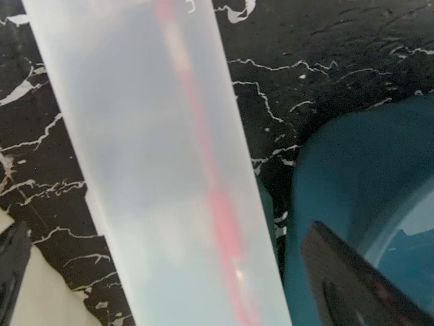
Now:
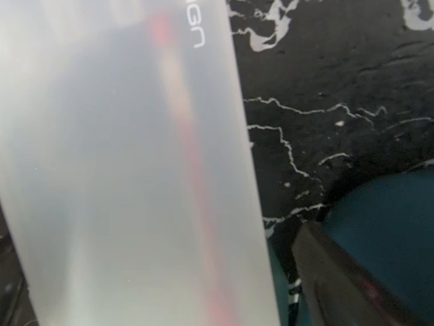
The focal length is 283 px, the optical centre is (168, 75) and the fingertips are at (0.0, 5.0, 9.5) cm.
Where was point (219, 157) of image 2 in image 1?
[211, 100]
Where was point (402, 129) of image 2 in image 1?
[351, 79]
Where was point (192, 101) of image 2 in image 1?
[189, 55]
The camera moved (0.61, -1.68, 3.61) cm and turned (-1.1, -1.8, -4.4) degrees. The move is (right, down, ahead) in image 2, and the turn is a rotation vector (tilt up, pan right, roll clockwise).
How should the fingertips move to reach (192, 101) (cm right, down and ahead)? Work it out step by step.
Same point in image 1: (189, 55)
Lens distortion: small, but non-square pixels can throw off triangulation
Estimated depth ~ 7.5 cm
Right of the camera = (x - centre x) * depth / focal length = (192 - 168) * 7.5 / 283 = 0.6 cm
Down from the camera = (y - centre y) * depth / focal length = (101 - 75) * 7.5 / 283 = 0.7 cm
From the fingertips = (right, down, depth) - fingertips = (0.6, 0.7, 7.5) - (0.0, 5.0, 9.5) = (0.6, -4.3, -2.0) cm
If I closed now, would that point be between the fingertips? no
